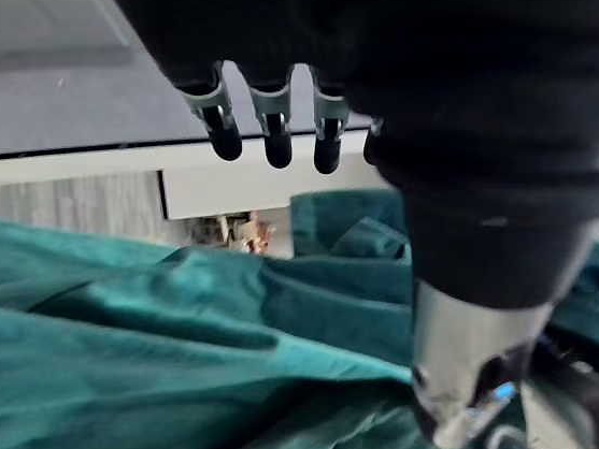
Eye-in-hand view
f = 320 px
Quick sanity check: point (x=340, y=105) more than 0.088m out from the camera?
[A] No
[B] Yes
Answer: [B] Yes
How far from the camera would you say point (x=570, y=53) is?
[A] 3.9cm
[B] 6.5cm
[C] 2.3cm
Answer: [A] 3.9cm
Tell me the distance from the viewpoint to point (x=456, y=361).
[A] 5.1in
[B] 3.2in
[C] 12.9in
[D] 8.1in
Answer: [B] 3.2in
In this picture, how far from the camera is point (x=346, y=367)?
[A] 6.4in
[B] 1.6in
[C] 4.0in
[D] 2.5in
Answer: [A] 6.4in
